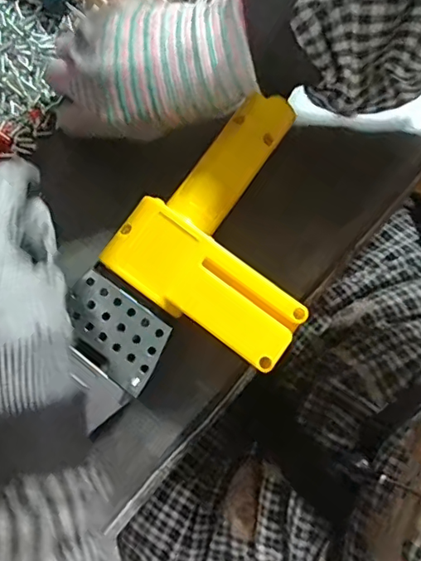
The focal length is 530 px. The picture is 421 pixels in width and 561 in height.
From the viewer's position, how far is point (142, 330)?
30.6 cm

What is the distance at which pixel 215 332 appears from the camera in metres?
0.29

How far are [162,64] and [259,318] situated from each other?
14.7 centimetres

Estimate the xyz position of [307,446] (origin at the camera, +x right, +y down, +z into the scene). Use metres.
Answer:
(0.066, 0.113, 0.393)

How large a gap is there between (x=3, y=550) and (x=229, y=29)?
0.26 m

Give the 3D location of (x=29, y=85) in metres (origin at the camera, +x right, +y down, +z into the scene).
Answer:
(-0.126, -0.135, 0.342)

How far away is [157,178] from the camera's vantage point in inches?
21.11

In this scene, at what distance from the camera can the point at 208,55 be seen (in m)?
0.28

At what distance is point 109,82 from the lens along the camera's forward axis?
0.873ft

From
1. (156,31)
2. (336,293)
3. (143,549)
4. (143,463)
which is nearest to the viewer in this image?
(156,31)

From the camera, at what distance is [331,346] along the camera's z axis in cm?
44.1

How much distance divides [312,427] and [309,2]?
284 millimetres

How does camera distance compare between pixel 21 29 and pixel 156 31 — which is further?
pixel 21 29

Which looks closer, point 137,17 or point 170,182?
point 137,17

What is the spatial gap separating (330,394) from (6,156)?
288 millimetres

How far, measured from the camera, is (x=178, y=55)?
0.28 metres

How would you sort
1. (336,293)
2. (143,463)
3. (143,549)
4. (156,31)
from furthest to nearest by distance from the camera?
(336,293) → (143,549) → (143,463) → (156,31)

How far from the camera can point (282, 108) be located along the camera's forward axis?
0.31m

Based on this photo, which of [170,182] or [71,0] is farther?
[170,182]

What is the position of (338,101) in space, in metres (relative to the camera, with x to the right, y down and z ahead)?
(0.069, -0.098, 0.284)

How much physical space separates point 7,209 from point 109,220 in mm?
315

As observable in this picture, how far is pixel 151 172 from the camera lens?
534 millimetres

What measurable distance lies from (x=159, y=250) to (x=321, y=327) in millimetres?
261
